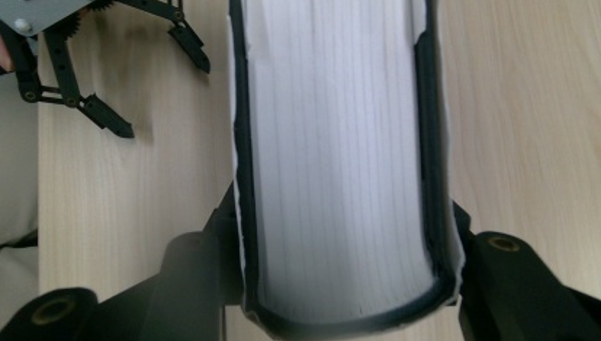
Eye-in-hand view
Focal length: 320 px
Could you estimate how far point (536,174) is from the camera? 27.7 centimeters
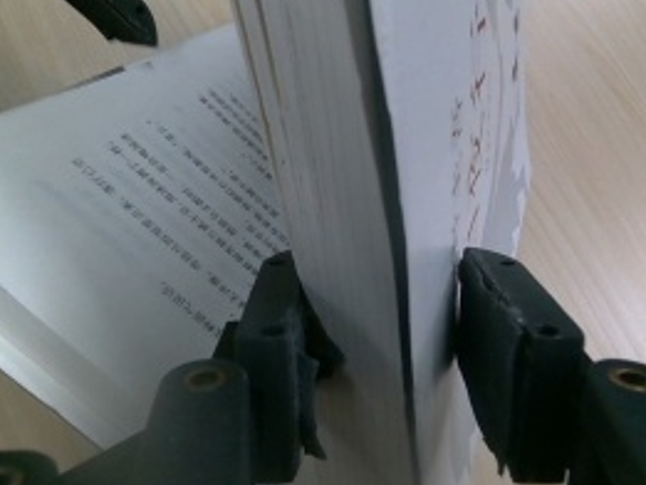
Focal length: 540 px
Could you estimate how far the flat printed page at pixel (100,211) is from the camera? 14.8 centimeters
